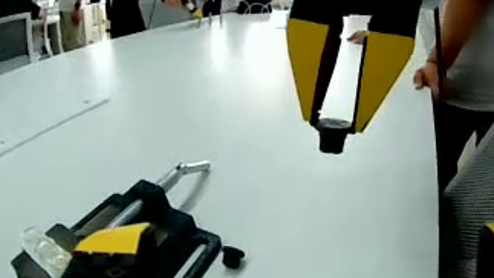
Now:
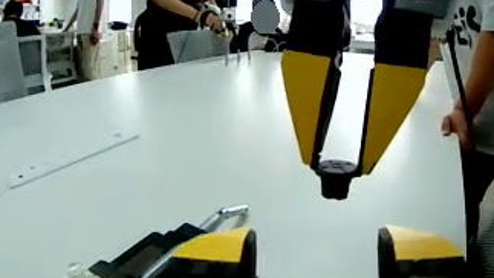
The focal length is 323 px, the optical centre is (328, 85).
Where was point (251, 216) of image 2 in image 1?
[213, 171]
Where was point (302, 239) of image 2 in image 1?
[265, 193]
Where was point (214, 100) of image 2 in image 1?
[184, 61]
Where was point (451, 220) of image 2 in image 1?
[423, 172]
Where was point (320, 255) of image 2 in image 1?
[284, 210]
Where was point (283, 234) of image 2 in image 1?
[246, 189]
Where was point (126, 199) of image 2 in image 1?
[90, 163]
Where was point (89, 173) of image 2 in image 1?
[56, 141]
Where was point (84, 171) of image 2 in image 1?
[52, 140]
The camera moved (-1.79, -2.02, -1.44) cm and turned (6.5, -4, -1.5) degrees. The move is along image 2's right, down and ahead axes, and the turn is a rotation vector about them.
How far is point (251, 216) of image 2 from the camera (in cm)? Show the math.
Same point in image 1: (213, 171)
Lens distortion: too large to triangulate
Estimated depth ≈ 34.6 cm
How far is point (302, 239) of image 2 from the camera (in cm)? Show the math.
Same point in image 1: (265, 193)
Lens distortion: too large to triangulate
Estimated depth ≈ 31.2 cm
